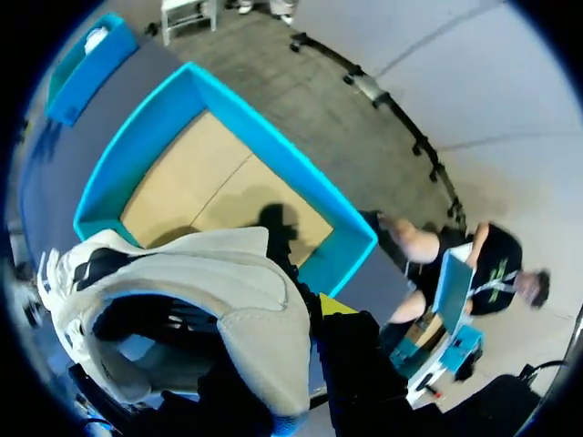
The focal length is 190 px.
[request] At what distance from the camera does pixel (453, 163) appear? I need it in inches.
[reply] 49.7 in
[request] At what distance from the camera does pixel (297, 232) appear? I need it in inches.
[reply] 14.1 in
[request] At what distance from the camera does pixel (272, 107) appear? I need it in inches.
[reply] 41.7 in
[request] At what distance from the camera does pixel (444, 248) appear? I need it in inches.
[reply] 29.5 in
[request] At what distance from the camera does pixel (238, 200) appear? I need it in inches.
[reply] 12.8 in
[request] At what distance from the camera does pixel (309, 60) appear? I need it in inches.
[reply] 42.2 in
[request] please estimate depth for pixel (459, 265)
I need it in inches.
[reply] 24.3 in
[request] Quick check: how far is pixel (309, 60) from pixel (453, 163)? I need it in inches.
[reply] 58.5 in
